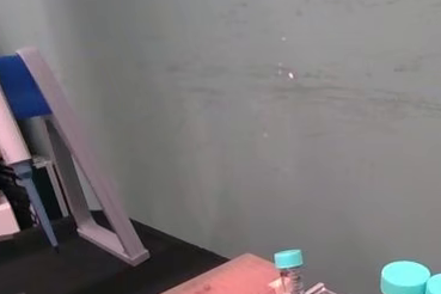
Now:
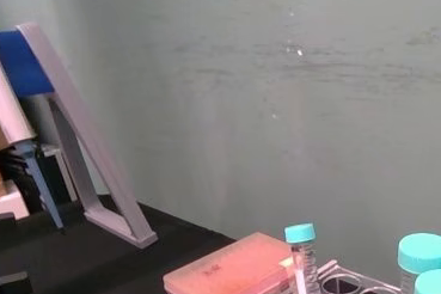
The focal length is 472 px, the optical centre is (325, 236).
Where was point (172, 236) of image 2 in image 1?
[164, 253]
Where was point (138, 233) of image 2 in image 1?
[130, 251]
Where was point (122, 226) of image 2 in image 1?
[115, 243]
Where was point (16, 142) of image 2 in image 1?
[14, 163]
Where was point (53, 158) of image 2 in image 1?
[44, 169]
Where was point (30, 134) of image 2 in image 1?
[28, 155]
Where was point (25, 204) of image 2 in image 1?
[15, 216]
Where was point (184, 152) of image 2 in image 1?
[176, 167]
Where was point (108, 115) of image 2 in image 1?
[100, 129]
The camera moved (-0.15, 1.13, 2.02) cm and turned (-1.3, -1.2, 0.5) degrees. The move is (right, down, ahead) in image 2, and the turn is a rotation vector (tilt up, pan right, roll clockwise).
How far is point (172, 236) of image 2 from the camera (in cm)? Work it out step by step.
Same point in image 1: (164, 253)
Lens distortion: small
Without the rotation = (164, 253) rotated by (1.3, 1.2, -0.5) degrees = (175, 244)
Parallax in y = 244 - 236 = 8 px, too small to triangulate
Depth: about 64.1 cm
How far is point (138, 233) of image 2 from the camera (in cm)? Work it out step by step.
Same point in image 1: (130, 251)
Lens distortion: small
Without the rotation = (130, 251) rotated by (1.3, 1.2, -0.5) degrees = (142, 242)
Parallax in y = 242 - 233 = 9 px, too small to triangulate
Depth: about 61.1 cm
